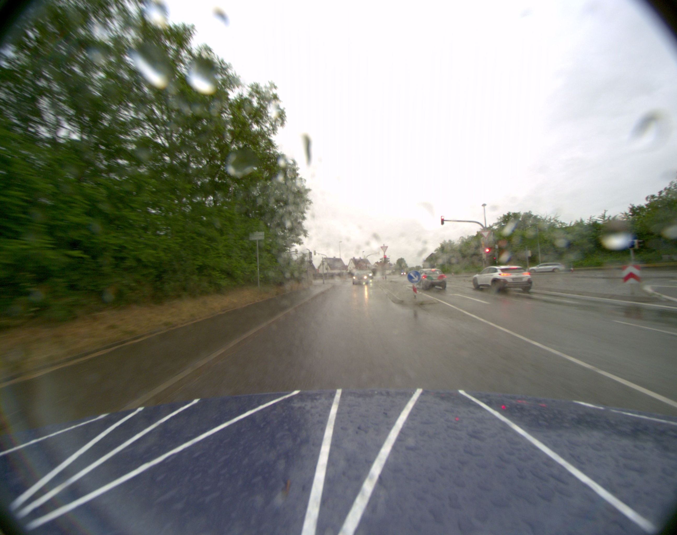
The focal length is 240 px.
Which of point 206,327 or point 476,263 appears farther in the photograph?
point 476,263

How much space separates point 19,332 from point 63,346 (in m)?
0.61

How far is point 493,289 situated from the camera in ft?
46.6

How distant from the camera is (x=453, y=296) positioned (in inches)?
540

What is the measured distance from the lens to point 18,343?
4.00 metres

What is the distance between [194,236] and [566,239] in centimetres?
5556

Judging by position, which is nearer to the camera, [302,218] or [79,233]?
[79,233]

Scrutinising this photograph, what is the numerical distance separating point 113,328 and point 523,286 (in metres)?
17.1

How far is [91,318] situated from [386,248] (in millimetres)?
23264

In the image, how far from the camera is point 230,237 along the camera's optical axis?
11.5m

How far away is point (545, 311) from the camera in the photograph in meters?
8.62

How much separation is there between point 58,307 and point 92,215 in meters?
2.28

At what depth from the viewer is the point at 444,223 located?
23.1 meters

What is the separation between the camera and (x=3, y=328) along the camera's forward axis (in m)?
3.95

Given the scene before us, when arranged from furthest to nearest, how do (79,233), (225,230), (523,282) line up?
(523,282), (225,230), (79,233)

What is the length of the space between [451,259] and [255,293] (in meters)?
58.8

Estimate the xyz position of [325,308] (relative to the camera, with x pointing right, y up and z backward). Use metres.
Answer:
(-0.62, -1.64, -10.26)

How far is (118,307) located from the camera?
568 cm

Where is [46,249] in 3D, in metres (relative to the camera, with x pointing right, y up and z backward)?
(-5.52, 0.39, -4.46)

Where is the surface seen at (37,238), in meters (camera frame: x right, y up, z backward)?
(-5.45, 0.58, -4.28)

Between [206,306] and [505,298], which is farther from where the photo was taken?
[505,298]

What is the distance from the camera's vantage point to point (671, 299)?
993 cm

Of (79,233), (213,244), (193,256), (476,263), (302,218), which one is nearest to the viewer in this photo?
(79,233)
